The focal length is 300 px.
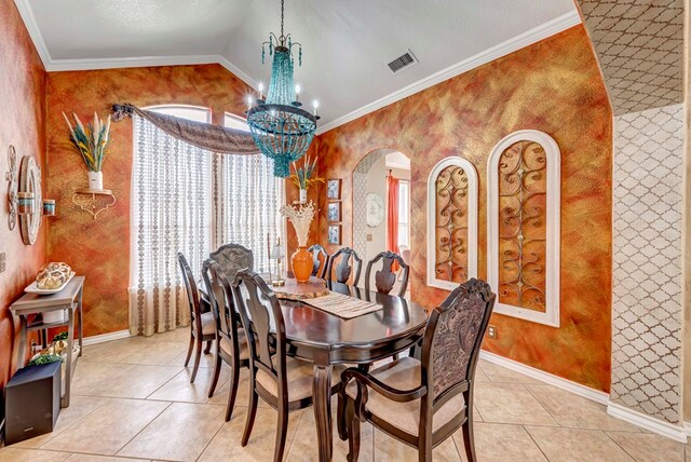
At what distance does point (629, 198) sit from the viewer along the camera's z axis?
211 cm

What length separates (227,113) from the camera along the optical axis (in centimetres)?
438

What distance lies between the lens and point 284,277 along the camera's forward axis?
9.80ft

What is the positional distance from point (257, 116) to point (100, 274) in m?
2.74

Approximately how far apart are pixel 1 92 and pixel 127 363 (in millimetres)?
2426

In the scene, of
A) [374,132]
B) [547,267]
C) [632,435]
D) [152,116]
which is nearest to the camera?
[632,435]

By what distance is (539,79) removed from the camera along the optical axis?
261cm

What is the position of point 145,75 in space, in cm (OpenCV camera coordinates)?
(-245, -191, 370)

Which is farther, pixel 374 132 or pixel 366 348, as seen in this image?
pixel 374 132

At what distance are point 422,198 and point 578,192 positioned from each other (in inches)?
60.2

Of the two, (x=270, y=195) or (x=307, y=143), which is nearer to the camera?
(x=307, y=143)

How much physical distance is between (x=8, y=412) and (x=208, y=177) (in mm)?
2935

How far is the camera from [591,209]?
2369mm

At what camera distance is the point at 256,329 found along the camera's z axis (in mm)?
1737

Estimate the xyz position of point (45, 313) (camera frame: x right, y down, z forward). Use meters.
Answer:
(-2.23, 0.61, 2.24)

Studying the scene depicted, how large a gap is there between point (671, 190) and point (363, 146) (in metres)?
3.27

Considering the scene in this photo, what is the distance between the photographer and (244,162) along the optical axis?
14.4 feet

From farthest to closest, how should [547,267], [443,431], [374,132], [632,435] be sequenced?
1. [374,132]
2. [547,267]
3. [632,435]
4. [443,431]

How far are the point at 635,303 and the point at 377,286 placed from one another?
1847mm

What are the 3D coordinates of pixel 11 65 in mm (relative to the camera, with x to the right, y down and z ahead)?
(-2452, -1216, 2217)

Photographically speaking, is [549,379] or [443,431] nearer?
[443,431]

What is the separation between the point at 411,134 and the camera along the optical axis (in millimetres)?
3742

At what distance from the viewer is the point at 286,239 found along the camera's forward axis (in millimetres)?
4902
